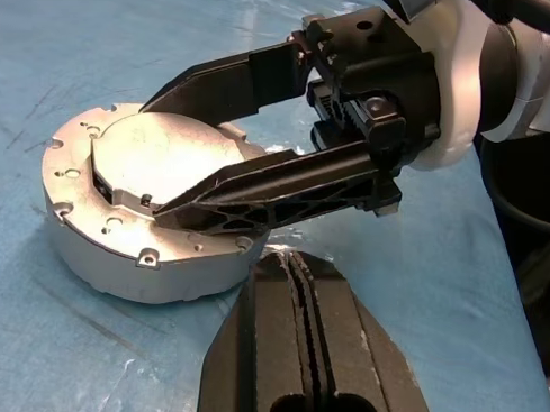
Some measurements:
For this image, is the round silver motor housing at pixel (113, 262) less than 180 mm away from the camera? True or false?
true

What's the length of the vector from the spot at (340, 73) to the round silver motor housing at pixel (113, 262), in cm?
about 9.9 cm

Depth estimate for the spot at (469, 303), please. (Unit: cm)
about 21.2 cm

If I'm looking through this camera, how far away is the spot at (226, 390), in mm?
about 63 mm

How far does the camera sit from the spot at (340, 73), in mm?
about 148 mm

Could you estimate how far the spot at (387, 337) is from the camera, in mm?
about 71 mm

